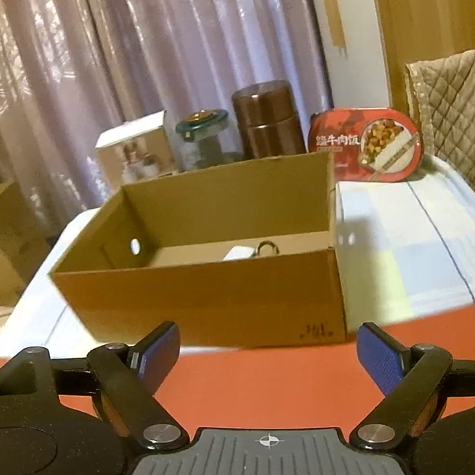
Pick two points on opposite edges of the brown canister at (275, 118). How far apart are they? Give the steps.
True size ≈ 10.4 cm
Endpoints: (239, 128), (296, 114)
Size in pixels = √((296 − 239)² + (128 − 114)²) = 59 px
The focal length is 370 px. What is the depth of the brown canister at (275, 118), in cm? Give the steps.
Distance from the camera = focal length × true size ÷ size in pixels = 370 × 10.4 ÷ 59 = 65.2 cm
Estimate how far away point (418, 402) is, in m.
0.07
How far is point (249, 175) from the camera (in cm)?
50.0
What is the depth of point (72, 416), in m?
0.06
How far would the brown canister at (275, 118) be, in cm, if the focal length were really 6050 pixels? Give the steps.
Distance from the camera = focal length × true size ÷ size in pixels = 6050 × 10.4 ÷ 59 = 1066.4 cm
